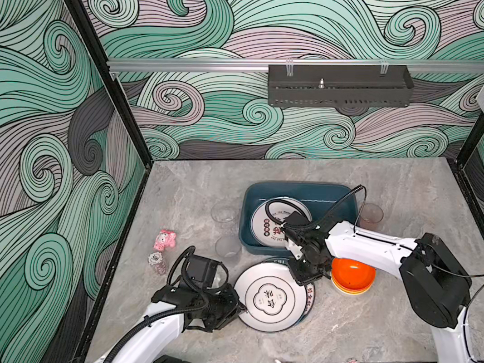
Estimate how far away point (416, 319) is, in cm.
86.9
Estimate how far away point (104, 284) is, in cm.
97.8
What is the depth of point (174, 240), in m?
0.996
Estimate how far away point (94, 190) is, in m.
0.953
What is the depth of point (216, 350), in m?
0.819
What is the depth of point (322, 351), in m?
0.818
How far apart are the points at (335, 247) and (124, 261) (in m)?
0.670
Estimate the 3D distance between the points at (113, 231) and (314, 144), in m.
0.748
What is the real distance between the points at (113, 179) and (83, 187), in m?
0.157
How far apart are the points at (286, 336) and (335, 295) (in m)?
0.170
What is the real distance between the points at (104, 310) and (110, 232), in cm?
25.3
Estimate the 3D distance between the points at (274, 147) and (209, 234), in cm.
41.8
